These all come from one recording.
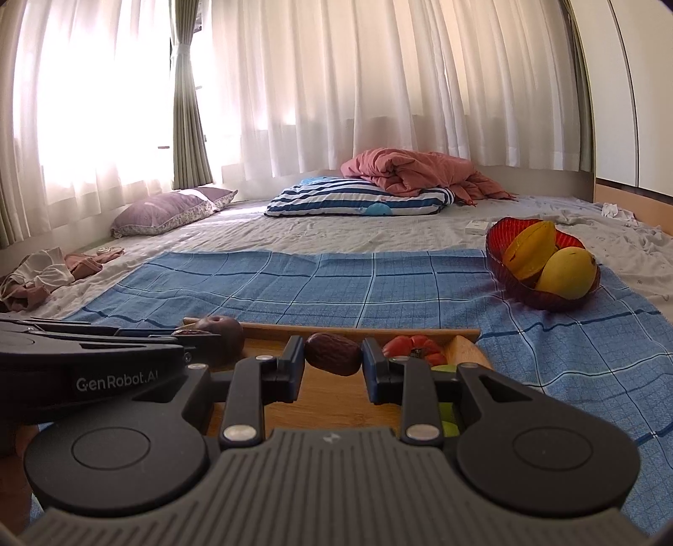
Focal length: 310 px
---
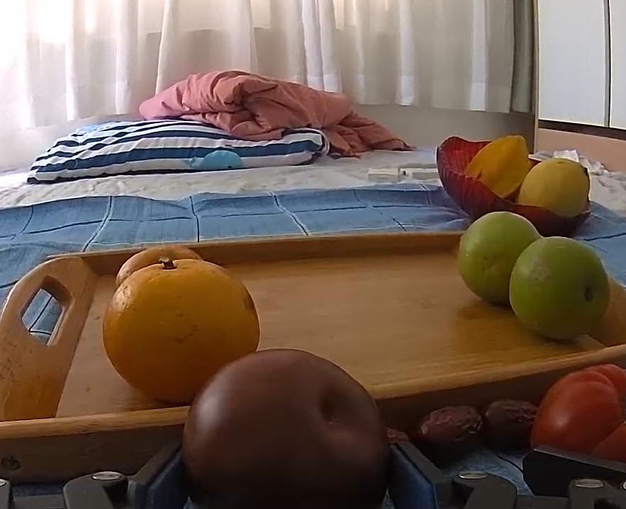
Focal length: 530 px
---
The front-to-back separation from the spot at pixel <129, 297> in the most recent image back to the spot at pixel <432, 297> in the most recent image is 5.8 in.
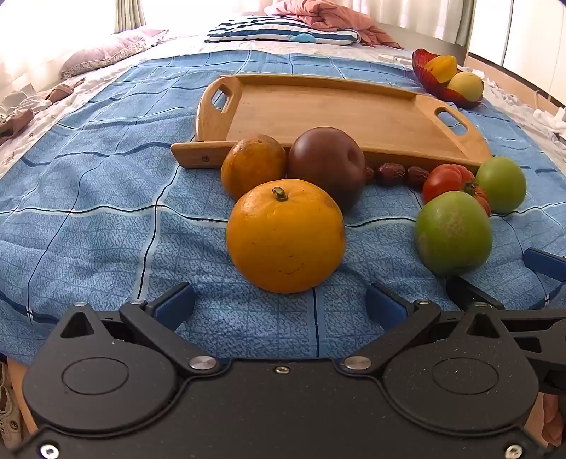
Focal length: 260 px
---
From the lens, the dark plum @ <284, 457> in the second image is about 4.6 in away.
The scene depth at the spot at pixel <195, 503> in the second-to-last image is 4.9 in.
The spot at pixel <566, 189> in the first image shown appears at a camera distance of 53.5 in.
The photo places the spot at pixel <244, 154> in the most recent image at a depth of 6.9 in.
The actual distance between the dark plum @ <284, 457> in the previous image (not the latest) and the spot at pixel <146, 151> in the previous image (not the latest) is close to 44.2 in.
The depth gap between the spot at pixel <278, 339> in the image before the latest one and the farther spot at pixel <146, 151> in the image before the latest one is 33.8 in.
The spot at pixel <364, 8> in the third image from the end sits 49.2 in from the camera.
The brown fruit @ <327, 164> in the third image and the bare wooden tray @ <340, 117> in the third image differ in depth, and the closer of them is the brown fruit.
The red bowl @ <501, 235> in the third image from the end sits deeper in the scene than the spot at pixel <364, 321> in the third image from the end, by 2.9 in.
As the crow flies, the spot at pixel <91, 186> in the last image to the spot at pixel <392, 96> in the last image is 18.4 in.
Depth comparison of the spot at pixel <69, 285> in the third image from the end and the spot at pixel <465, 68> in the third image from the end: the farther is the spot at pixel <465, 68> in the third image from the end.
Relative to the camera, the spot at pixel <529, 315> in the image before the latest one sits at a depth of 11.0 in.
